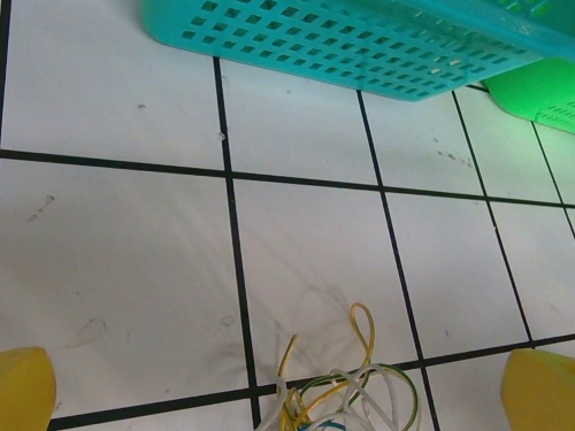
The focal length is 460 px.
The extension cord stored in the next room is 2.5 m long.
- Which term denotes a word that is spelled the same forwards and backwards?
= A palindrome
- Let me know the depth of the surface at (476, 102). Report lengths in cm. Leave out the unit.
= 36.5
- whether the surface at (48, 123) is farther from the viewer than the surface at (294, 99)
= no
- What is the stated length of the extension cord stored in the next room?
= 2.5 m
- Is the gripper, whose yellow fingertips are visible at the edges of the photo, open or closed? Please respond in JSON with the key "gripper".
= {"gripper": "open"}
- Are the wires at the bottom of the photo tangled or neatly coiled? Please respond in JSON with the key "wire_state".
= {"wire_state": "tangled"}
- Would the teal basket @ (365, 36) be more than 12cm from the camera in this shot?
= yes
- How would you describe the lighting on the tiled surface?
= The tiled surface is lit brightly enough for its dark lines and marks to be seen clearly.
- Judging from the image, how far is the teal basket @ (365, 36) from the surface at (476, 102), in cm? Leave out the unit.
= 18.5
